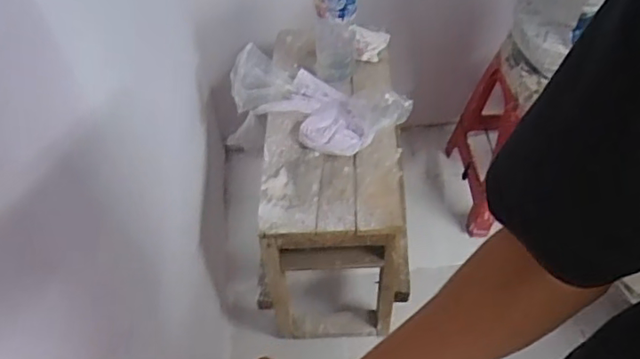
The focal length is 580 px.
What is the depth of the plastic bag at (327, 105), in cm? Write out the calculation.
Opposite edges: (236, 60), (407, 118)
True size ≈ 36.8 cm
Size in pixels = √((407 - 236)² + (118 - 60)²) = 181 px
Depth = focal length · true size / size in pixels = 580 · 36.8 / 181 = 117.9 cm
